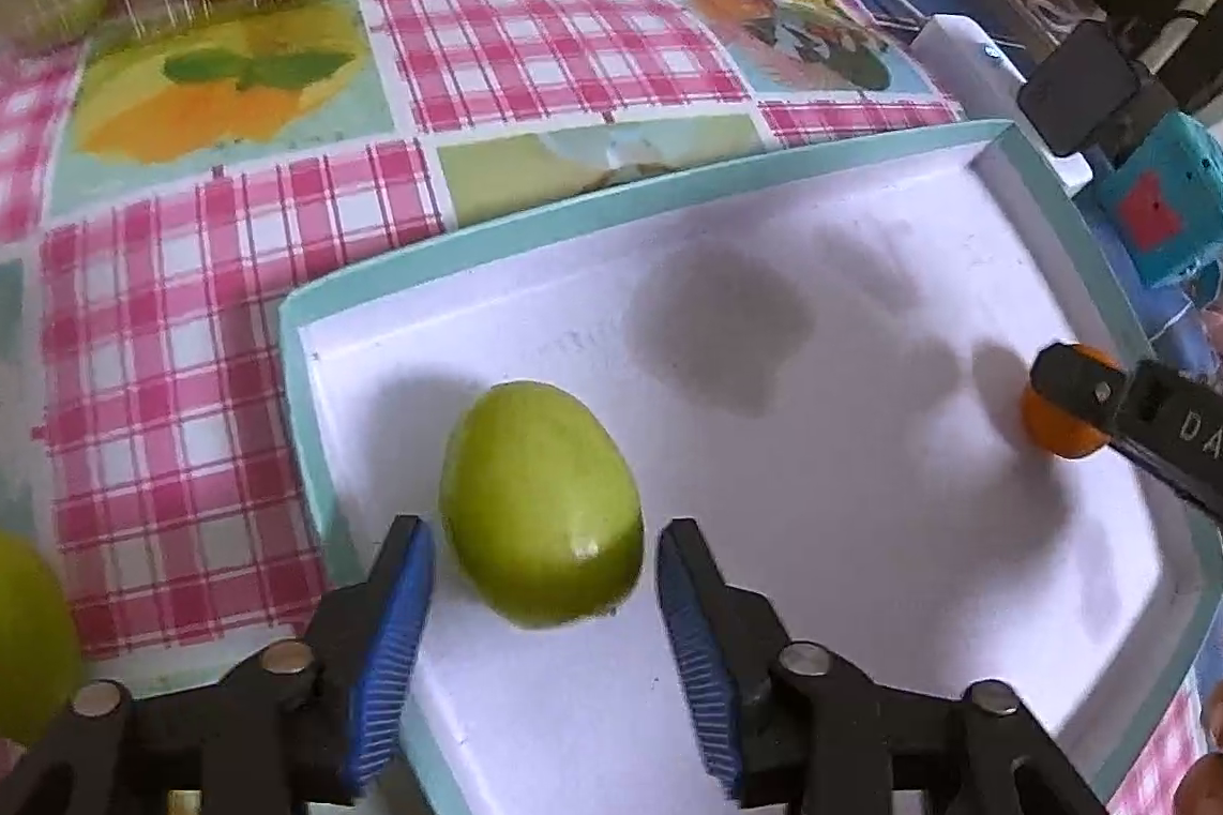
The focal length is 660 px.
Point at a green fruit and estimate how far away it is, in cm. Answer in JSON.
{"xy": [541, 501], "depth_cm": 10.4}
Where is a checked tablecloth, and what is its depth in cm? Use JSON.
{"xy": [184, 291], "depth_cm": 15.9}
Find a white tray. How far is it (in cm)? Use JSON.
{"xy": [848, 570], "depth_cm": 15.7}
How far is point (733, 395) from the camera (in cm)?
17.2
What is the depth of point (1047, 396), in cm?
16.6
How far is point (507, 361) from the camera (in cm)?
16.5
